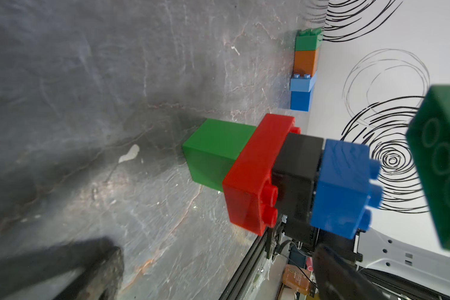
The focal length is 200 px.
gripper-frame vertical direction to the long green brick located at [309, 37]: Up.
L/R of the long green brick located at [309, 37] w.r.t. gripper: Right.
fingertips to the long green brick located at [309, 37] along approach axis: 28.2 centimeters.
